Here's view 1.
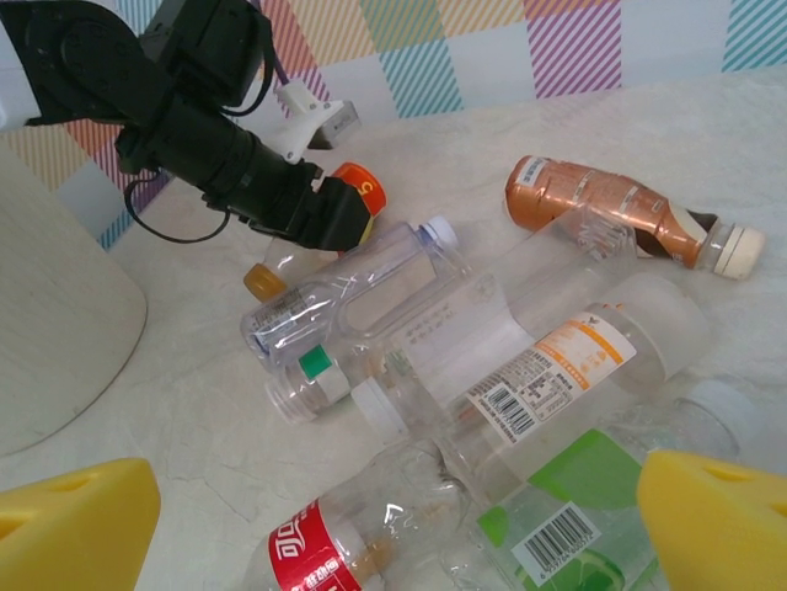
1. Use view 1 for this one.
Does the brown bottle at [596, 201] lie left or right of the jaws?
right
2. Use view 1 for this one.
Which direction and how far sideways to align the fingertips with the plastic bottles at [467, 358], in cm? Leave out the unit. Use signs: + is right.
+5.1
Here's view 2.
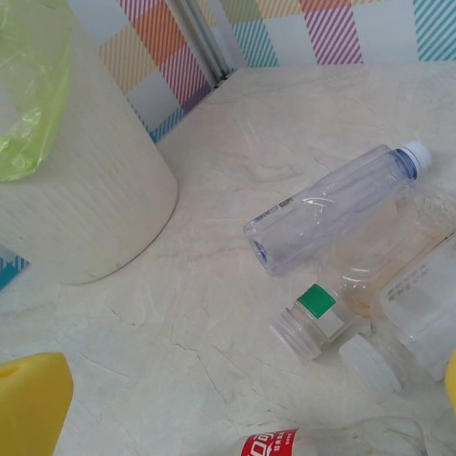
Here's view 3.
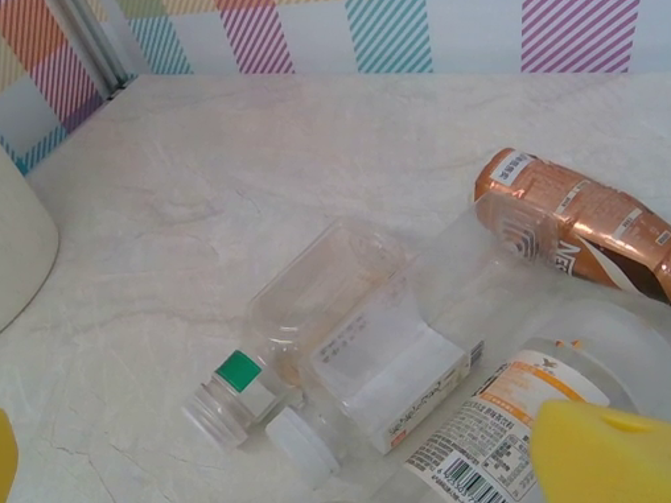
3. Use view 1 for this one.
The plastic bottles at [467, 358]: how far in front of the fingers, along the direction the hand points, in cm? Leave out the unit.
20.4
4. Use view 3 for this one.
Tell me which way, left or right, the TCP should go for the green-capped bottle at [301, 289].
right
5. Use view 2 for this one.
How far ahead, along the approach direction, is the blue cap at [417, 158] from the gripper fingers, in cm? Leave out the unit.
26.0
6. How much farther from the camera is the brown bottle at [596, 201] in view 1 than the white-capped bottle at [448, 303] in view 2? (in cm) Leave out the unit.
6.9
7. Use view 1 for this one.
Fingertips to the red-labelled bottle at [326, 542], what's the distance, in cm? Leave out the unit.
16.2
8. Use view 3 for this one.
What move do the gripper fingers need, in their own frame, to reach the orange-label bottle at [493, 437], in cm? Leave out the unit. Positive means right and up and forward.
(+9.8, -10.4, +9.4)
